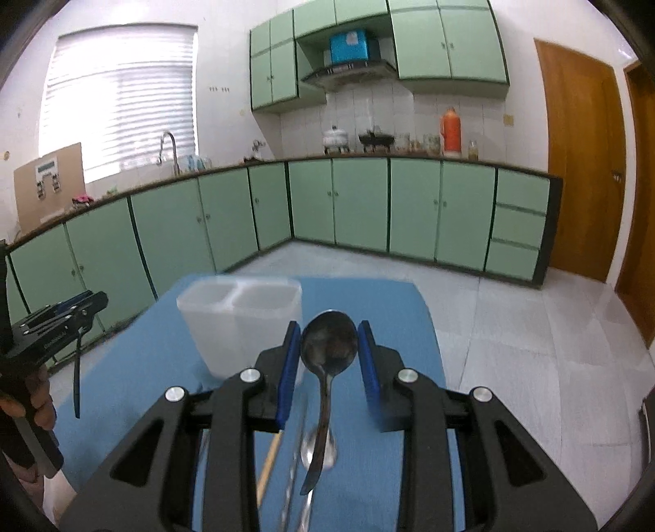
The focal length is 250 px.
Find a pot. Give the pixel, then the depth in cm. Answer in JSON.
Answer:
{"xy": [335, 138], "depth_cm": 189.5}

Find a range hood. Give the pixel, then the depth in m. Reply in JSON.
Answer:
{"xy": [348, 73], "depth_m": 1.539}

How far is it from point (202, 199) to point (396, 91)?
1791 millimetres

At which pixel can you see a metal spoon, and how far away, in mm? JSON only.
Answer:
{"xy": [329, 343], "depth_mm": 115}

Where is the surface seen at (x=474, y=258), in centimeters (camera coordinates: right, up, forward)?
(96.7, 7.2, 148.1)

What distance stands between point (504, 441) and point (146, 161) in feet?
7.221

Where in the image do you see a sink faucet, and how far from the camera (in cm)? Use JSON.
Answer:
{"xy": [175, 156], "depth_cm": 152.4}

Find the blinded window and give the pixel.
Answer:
(122, 94)

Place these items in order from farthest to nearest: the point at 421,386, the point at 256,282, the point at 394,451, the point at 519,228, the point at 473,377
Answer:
the point at 519,228 → the point at 473,377 → the point at 256,282 → the point at 394,451 → the point at 421,386

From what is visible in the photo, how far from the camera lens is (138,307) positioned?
1.204m

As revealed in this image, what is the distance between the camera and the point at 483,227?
1371 mm

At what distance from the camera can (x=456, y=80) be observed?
3.745 feet

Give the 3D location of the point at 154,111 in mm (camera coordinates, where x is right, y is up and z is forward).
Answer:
(-1383, 1241, 1331)

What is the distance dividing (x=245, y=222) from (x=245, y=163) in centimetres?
45.3

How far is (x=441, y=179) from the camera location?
1.410m

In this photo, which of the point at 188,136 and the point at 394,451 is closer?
the point at 394,451

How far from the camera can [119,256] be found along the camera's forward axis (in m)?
1.052

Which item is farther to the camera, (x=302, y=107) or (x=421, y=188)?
(x=302, y=107)

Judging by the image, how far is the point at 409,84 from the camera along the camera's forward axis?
55.07 inches

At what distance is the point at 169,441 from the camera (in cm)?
4.3

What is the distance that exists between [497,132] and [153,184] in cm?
241.0

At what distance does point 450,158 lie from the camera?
131.5cm

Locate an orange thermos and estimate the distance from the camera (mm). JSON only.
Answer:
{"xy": [452, 129], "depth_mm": 1272}
